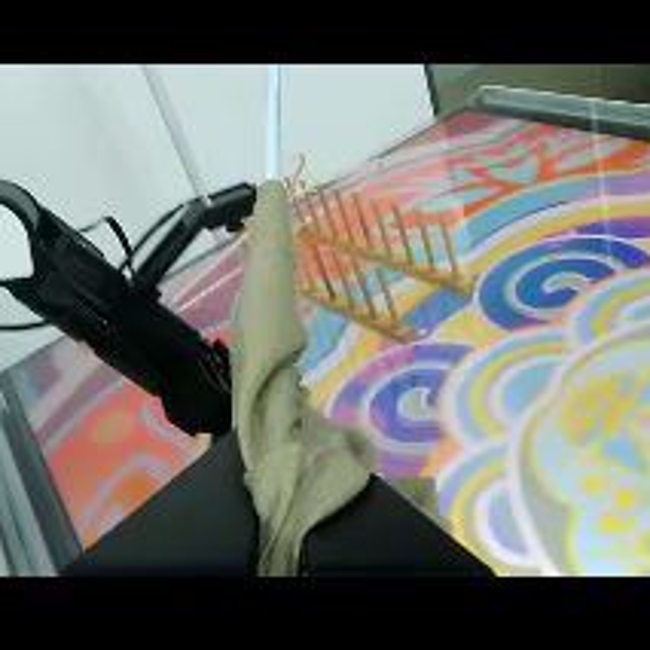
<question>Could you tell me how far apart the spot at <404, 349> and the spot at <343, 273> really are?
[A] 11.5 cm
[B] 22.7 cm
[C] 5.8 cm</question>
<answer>B</answer>
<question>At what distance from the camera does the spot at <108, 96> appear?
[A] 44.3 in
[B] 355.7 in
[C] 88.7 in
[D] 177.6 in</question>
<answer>A</answer>
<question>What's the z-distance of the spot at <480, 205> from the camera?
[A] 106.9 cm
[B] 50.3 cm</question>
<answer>A</answer>
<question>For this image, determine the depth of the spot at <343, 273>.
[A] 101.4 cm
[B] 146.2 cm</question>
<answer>A</answer>
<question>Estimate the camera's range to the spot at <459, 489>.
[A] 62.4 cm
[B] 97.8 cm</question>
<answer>A</answer>
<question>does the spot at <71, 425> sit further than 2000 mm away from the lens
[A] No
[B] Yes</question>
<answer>A</answer>
